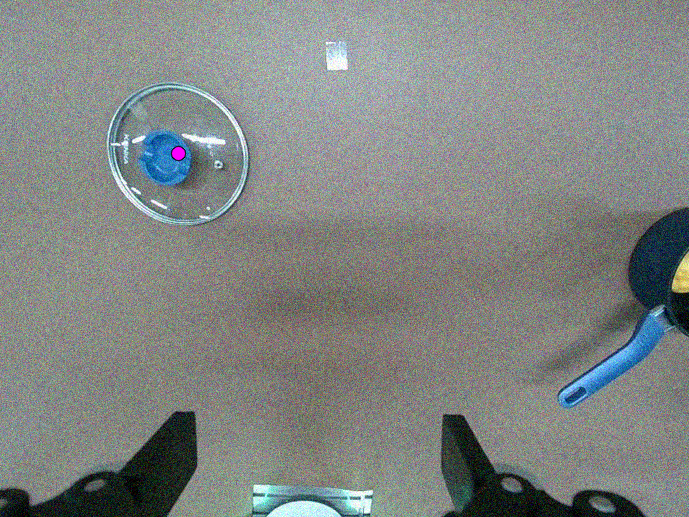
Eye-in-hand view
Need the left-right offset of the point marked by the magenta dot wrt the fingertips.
18.8 cm to the left
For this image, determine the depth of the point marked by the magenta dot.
48.4 cm
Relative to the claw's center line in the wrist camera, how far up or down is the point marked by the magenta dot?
16.1 cm up
